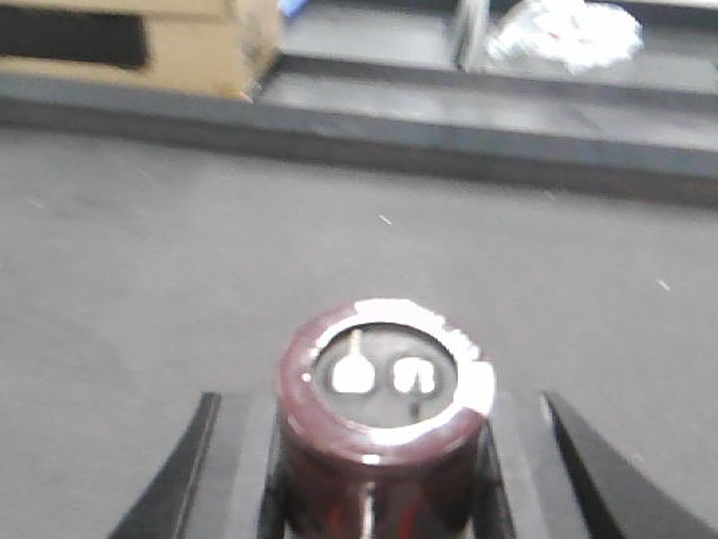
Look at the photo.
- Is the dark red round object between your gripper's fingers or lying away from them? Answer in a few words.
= Between the fingers
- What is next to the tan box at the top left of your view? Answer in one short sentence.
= A small blue object is next to the tan box.
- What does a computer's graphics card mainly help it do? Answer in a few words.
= Render images and video
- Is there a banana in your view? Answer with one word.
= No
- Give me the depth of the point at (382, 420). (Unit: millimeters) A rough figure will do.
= 99
